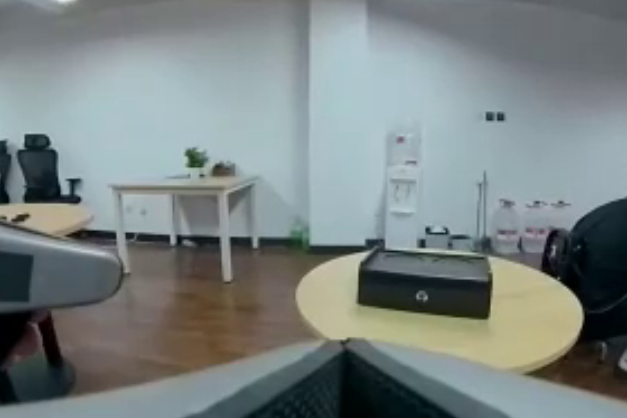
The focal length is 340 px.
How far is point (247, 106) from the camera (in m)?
3.264
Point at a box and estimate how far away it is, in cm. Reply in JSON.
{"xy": [395, 278], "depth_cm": 58.9}
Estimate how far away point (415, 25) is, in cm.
312.2
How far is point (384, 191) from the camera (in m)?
3.266
